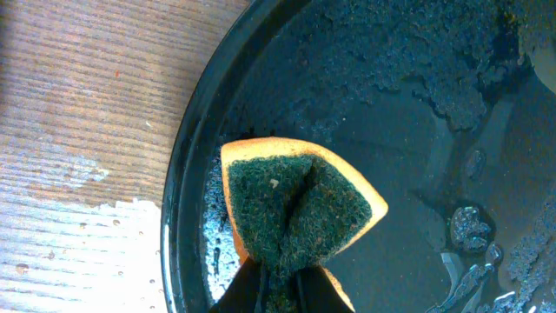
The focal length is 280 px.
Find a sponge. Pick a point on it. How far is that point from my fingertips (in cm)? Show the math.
Where the fingertips would meet: at (277, 257), depth ≈ 9.5 cm
Sponge: at (306, 204), depth ≈ 8.9 cm
Forward = object depth - fingertip depth = 8.9 - 9.5 = -0.6 cm
Right of the fingertips ≈ 0.9 cm
Down from the fingertips ≈ -1.9 cm
Total distance = √(forward² + right² + down²) = √((-0.6)² + 0.9² + (-1.9)²) = 2.2 cm
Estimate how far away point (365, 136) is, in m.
0.162
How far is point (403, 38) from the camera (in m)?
0.160
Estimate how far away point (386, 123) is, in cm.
16.4
